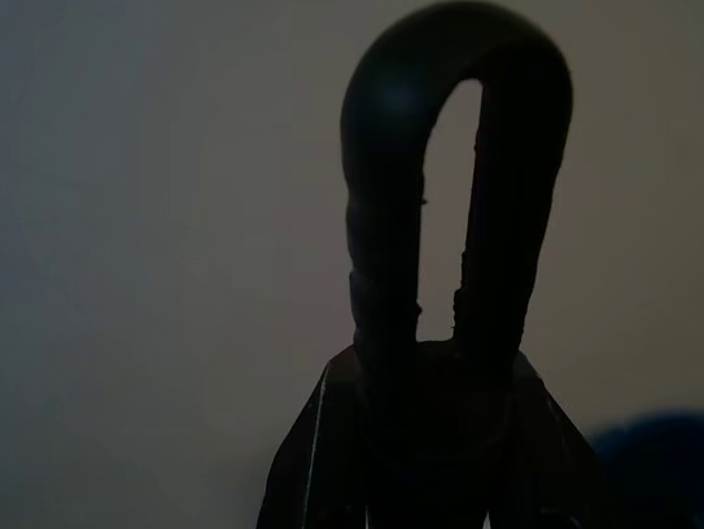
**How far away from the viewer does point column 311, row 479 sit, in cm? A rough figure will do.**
7 centimetres

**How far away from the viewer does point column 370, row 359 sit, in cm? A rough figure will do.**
7 centimetres

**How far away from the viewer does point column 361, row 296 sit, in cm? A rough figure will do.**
7 centimetres

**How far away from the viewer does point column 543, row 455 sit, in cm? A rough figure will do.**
7 centimetres

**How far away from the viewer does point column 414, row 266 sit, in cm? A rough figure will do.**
6 centimetres

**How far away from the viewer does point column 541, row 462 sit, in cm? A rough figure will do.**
7 centimetres

